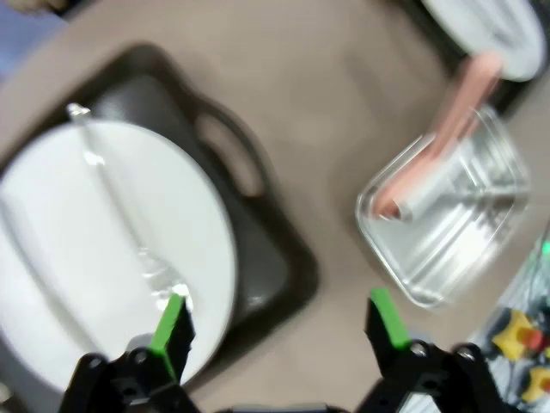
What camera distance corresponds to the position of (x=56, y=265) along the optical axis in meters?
0.24

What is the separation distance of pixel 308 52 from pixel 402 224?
0.651 ft

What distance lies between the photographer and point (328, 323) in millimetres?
286

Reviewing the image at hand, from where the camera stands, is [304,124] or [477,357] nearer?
[477,357]

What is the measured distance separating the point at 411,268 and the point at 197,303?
0.693ft

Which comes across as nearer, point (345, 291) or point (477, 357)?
point (477, 357)

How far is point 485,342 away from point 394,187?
0.48 meters

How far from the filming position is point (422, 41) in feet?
1.01

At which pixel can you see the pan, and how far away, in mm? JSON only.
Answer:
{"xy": [464, 233], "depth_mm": 305}

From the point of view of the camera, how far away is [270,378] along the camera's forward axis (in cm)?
27.7

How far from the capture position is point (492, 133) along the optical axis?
316mm

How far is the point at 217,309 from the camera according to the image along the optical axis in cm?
25.4

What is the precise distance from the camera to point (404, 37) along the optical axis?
30.6 centimetres

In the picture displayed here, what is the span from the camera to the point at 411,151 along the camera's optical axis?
30.0 cm

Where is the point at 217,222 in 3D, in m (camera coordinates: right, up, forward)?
(-0.046, -0.009, 0.253)

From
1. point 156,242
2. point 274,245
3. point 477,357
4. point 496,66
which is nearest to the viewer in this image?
point 477,357

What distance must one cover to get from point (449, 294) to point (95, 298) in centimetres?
36.5

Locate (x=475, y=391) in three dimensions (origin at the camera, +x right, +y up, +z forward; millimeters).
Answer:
(59, -53, 67)
